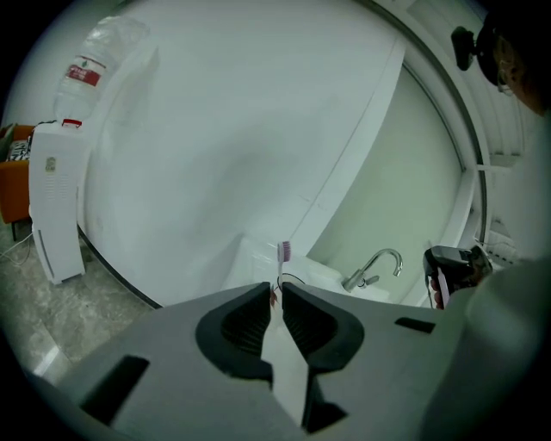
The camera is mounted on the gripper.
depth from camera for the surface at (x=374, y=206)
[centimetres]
roughly 63.0 centimetres
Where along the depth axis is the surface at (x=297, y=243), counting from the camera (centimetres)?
roughly 47.9 centimetres
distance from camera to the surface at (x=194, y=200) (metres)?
roughly 0.415 metres
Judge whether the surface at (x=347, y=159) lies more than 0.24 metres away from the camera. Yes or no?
yes
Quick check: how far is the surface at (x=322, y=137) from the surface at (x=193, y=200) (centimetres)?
roughly 50.3 centimetres
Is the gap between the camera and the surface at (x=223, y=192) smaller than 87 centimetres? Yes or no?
yes
